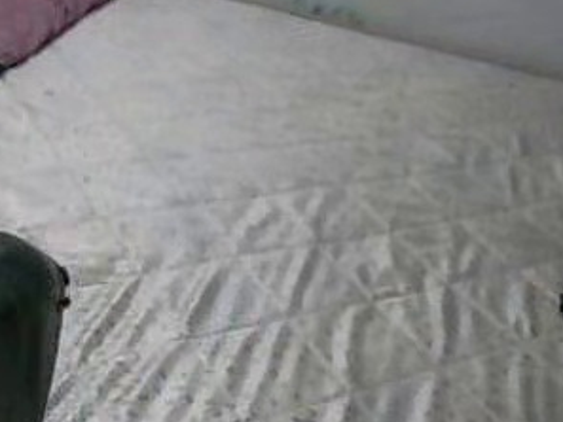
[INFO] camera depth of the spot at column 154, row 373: 601 millimetres
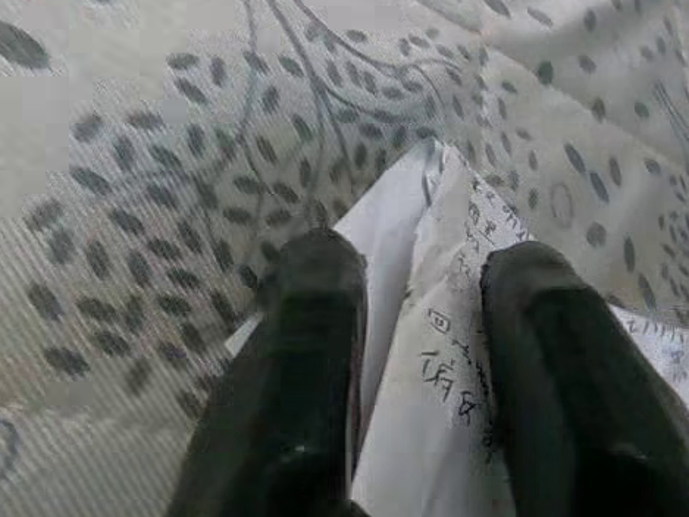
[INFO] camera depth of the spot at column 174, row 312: 85 millimetres
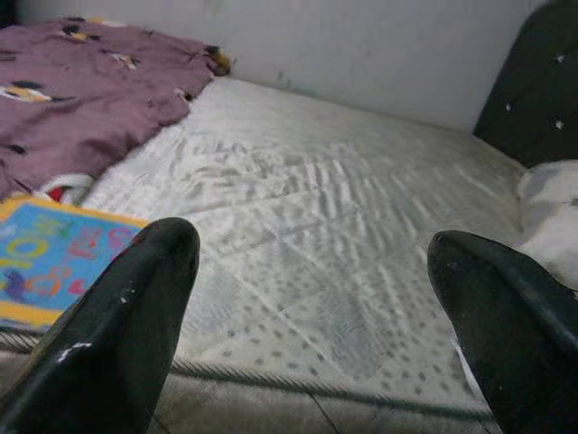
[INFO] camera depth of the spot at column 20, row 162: 457 millimetres
